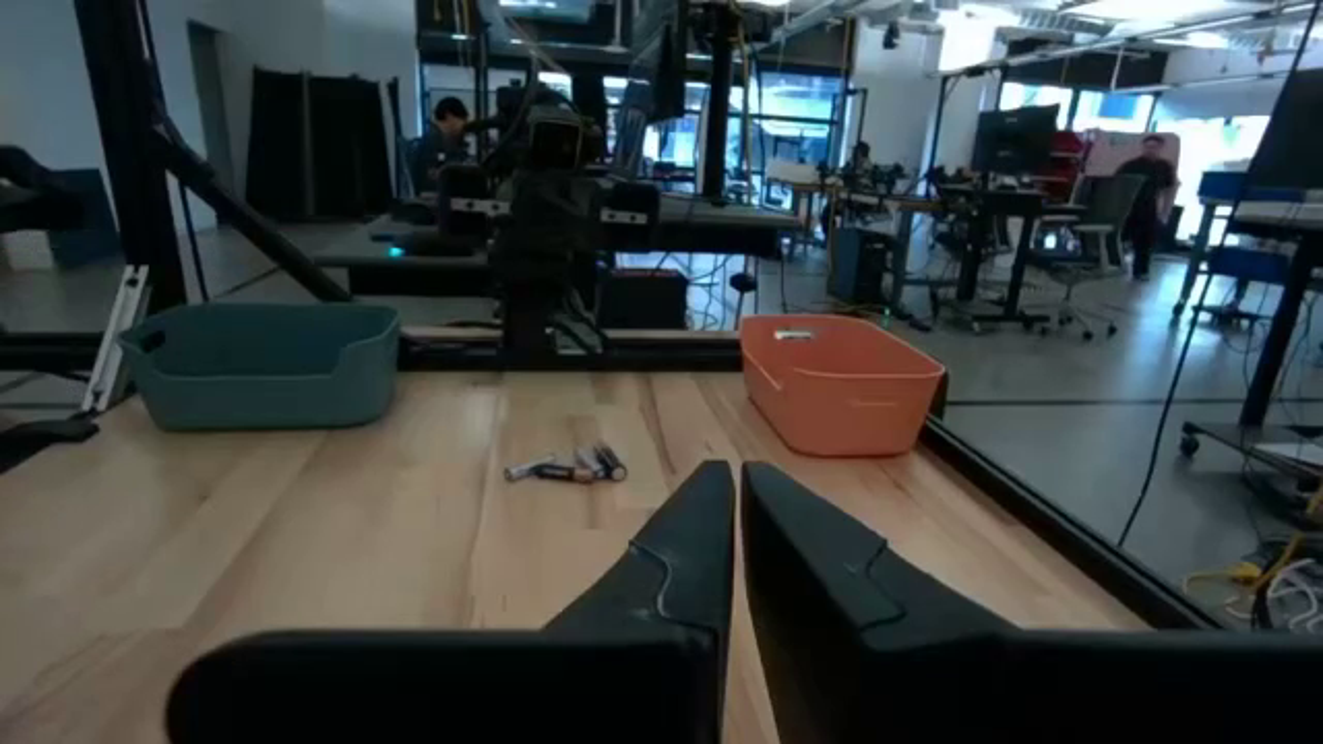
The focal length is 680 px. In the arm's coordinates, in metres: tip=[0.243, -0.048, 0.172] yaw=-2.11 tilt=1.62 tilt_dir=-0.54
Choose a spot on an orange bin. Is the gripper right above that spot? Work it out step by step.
Orange bin: pixel (842, 383)
Spot straight below the gripper: below the image
Gap right in the image ≈ 0.135 m
Gap up in the image ≈ 0.412 m
Image right, in the arm's axes = (cos(yaw), sin(yaw)) = (cos(-2.11), sin(-2.11)) = (-0.513, -0.858)
Image up, in the arm's axes = (-sin(yaw), cos(yaw)) = (0.858, -0.513)
Move = gap right × image right + gap up × image up = 0.135 × (-0.513, -0.858) + 0.412 × (0.858, -0.513) = (0.284, -0.327) m
Target = tip + move = (0.243, -0.048) + (0.284, -0.327) = (0.527, -0.375) m
Distance to move = √(0.284² + (-0.327)²) = 0.433 m
Lined up (within 0.02 m)? 0.433 ≥ 0.02, so no
